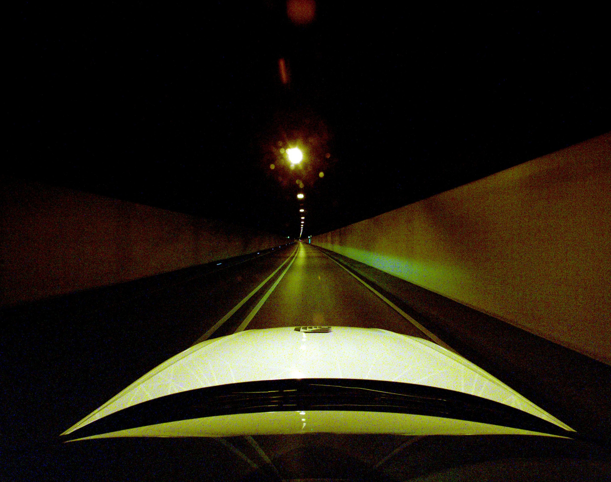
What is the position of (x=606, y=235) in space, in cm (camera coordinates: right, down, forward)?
(336, -5, 259)

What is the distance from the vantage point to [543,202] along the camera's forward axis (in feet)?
10.8

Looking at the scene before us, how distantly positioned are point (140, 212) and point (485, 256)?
34.2ft

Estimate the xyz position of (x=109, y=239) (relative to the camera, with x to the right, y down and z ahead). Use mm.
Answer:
(-6180, -1, 7063)

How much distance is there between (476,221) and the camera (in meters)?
4.60

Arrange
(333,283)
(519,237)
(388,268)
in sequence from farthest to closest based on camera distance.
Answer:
(388,268) → (333,283) → (519,237)

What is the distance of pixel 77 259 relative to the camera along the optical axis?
6.08 meters

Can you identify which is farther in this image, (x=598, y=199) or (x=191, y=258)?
(x=191, y=258)

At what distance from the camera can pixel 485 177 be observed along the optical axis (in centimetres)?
441

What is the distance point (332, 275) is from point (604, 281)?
24.7 feet

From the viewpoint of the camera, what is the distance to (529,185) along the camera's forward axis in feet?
11.6

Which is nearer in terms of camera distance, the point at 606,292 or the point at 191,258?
the point at 606,292

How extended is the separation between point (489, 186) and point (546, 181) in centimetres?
103

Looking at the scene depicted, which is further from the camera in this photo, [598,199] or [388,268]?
[388,268]

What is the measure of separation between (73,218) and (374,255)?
11144mm

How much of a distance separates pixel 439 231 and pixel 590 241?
3184 millimetres

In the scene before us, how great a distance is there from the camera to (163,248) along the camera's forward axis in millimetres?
9649

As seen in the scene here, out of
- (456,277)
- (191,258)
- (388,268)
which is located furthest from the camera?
(191,258)

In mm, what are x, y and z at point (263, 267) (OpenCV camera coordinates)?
(-2599, 1571, 12824)

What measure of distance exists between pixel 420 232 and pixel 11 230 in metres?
9.77

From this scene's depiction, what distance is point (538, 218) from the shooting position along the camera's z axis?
3.36m

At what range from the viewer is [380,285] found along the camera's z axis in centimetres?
740

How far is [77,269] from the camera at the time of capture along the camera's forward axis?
20.0 ft
